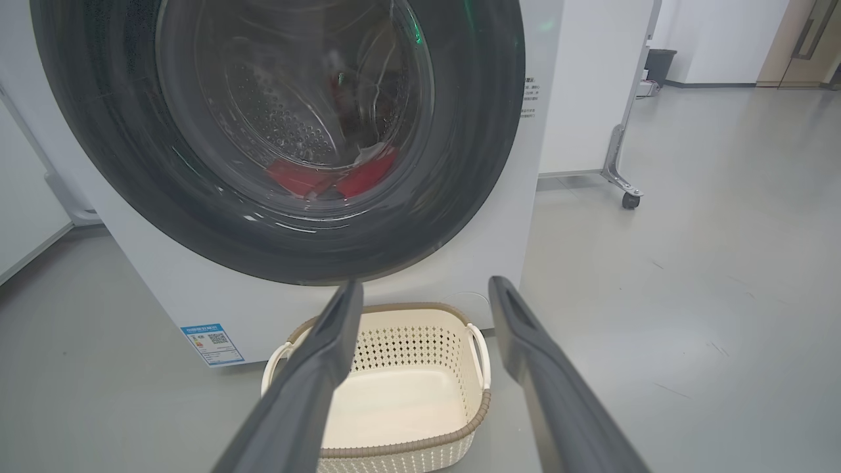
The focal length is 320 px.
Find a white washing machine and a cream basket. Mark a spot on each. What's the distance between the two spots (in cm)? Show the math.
White washing machine: pixel (293, 138), depth ≈ 45.2 cm
Cream basket: pixel (410, 405), depth ≈ 55.2 cm
Offset in the image plane ≈ 45.3 cm
Depth offset = 55.2 − 45.2 = 10.0 cm
Straight-line distance = √(offset in the image plane² + depth offset²) = √(45.3² + 10.0²) = 46.4 cm
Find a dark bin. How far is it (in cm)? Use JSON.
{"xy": [658, 63], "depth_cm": 257.8}
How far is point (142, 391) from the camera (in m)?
0.59
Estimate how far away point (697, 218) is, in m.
1.04
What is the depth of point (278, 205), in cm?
43.9
